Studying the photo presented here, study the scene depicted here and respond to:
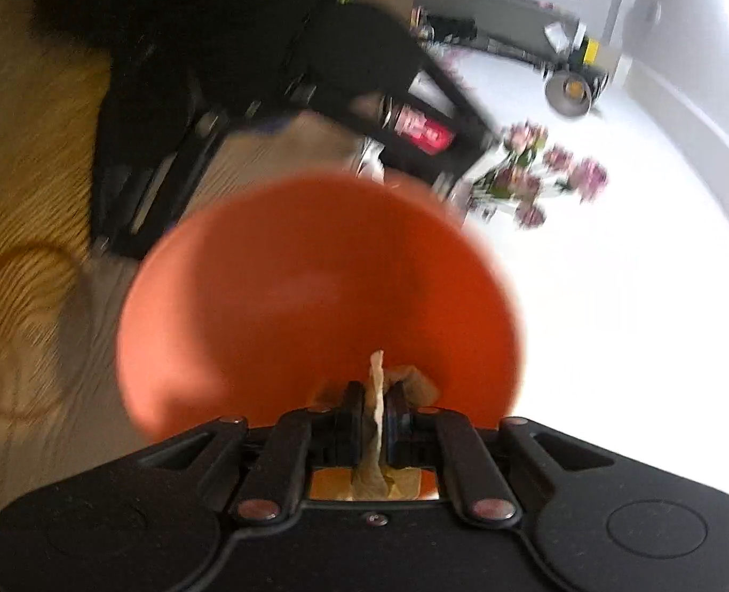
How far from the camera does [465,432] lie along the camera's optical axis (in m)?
0.086

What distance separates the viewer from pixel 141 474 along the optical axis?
0.061m

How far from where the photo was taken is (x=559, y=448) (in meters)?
0.075

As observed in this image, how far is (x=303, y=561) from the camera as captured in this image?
1.73 inches

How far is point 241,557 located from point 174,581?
0.010 m

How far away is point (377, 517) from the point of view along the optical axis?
0.055 meters

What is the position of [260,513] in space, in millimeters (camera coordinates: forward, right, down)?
(53, -16, 33)

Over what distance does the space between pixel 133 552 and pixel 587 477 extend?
7.5cm

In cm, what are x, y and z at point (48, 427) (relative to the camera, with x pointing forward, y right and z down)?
(12.9, -14.2, 5.6)

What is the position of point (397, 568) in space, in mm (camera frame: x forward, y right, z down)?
(43, 4, 35)

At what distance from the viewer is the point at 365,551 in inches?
1.81

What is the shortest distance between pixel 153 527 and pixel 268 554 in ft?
0.063

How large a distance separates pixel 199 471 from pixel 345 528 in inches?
1.30

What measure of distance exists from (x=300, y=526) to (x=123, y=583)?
2.8 centimetres

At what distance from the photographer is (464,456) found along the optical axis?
74 millimetres

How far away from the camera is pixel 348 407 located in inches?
4.22

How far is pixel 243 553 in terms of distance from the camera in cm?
4.4

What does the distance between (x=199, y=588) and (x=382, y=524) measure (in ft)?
0.094
